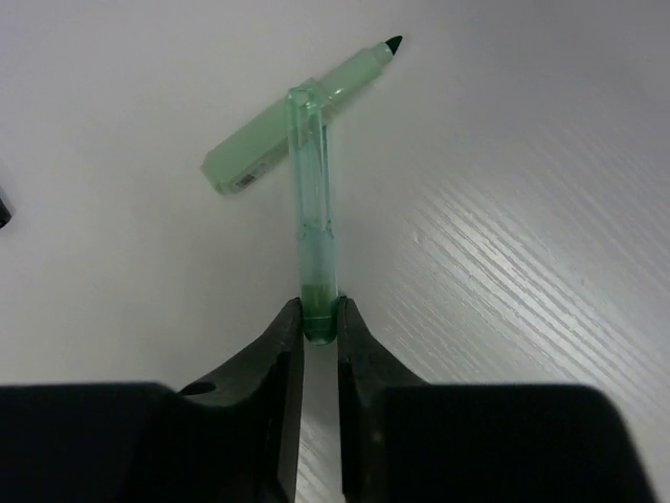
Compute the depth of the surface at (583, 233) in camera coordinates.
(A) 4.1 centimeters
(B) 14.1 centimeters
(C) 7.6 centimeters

(B) 14.1 centimeters

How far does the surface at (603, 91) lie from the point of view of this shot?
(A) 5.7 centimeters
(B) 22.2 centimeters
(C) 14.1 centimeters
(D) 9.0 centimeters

(C) 14.1 centimeters

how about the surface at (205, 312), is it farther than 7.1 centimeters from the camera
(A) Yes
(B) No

(A) Yes

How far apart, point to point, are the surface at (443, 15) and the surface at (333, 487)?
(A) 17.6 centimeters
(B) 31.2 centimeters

(A) 17.6 centimeters

